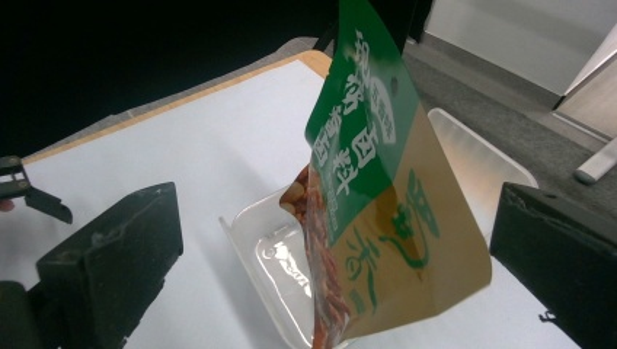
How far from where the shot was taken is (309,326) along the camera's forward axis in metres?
0.275

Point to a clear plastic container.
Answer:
[269, 256]

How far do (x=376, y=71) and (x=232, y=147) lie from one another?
291 millimetres

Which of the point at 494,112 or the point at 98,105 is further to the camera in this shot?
the point at 494,112

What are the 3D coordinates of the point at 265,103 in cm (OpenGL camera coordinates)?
(-6.2, 10.2, -46.1)

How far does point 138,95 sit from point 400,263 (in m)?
1.369

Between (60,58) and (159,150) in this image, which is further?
(60,58)

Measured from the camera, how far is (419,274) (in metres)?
0.127

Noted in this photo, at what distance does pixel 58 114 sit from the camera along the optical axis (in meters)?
1.114

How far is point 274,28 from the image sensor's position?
143.1 cm

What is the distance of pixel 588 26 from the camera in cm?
119.2

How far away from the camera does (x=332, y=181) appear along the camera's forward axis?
0.666 ft

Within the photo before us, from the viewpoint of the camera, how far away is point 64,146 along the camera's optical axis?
1.438 feet

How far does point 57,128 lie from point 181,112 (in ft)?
3.324

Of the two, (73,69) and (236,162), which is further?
(73,69)

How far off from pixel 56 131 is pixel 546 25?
196.2cm

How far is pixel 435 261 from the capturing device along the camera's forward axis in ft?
0.369

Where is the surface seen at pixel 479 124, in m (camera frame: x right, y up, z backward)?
(0.752, 0.218, -1.380)
